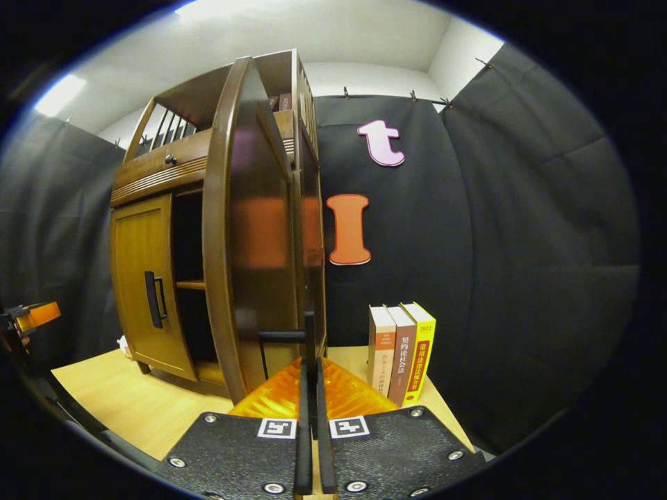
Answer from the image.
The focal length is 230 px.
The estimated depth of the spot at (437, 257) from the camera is 892 millimeters.
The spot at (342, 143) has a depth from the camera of 945 millimeters.
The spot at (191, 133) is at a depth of 806 millimeters.
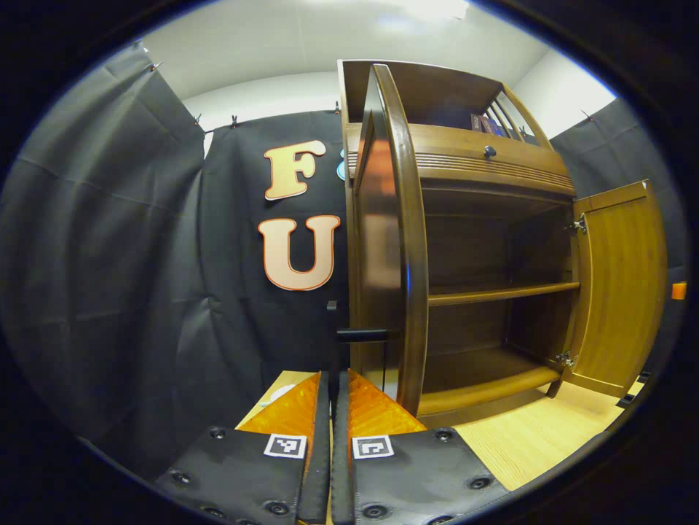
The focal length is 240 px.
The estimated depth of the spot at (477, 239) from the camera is 715 millimeters.
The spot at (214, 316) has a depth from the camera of 817 millimeters.
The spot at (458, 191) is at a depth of 392 millimeters.
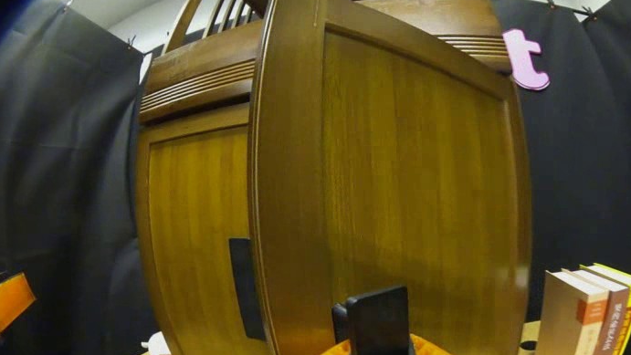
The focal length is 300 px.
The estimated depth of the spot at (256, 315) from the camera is 329 millimeters.
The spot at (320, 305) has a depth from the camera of 172 millimeters.
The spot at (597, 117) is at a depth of 636 millimeters.
